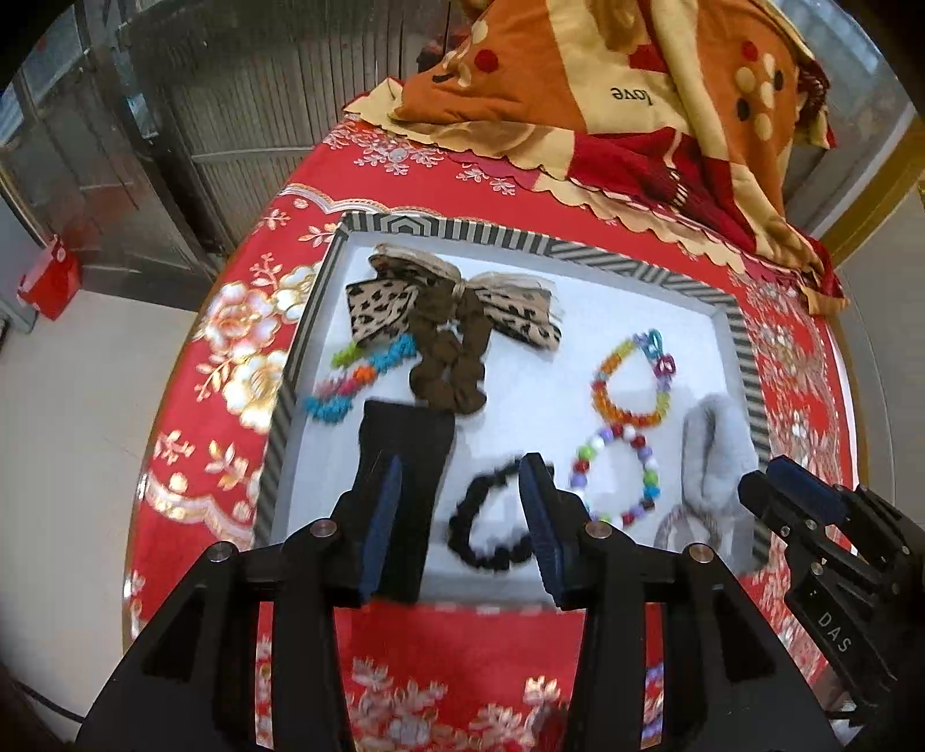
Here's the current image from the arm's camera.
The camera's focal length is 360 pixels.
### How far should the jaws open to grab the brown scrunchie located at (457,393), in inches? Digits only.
1.6

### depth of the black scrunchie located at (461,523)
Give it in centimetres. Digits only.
17.8

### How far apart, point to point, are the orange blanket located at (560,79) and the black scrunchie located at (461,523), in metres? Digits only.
0.445

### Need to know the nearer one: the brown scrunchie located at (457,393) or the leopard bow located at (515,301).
brown scrunchie

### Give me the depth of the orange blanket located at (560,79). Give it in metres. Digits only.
0.286

